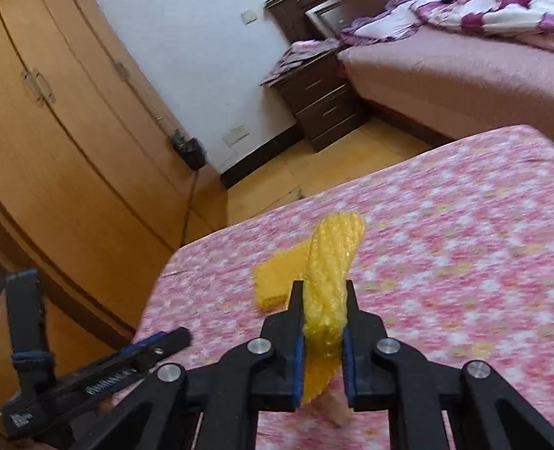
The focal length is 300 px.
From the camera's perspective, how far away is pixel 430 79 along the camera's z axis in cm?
81.3

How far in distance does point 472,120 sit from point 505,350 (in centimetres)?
84.8

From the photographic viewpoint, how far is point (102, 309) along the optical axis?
0.576 m

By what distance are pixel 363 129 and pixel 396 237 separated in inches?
62.28

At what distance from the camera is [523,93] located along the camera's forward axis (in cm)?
46.1

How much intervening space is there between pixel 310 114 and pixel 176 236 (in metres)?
1.076

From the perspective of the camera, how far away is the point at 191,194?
1.444 m

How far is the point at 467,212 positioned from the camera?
217 millimetres

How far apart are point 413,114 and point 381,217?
41.80 inches

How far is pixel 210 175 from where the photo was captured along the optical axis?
192.4 cm

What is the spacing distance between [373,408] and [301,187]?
1.556 meters

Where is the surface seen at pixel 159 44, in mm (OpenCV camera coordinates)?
(-820, -1160, 1592)

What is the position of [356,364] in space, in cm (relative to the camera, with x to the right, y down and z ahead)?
(2.0, 3.8, 7.1)

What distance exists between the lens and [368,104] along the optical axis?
63.20 inches

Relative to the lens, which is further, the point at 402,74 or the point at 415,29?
the point at 415,29

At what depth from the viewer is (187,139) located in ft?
6.193

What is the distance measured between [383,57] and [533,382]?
1.324m

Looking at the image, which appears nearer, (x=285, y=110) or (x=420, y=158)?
(x=420, y=158)

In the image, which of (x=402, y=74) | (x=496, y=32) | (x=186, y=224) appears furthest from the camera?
(x=186, y=224)

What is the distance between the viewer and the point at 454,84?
2.330 ft

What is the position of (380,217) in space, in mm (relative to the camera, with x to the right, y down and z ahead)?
(100, -6, 276)

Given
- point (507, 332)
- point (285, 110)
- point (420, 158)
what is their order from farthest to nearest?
1. point (285, 110)
2. point (420, 158)
3. point (507, 332)

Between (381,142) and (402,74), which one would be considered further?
(381,142)
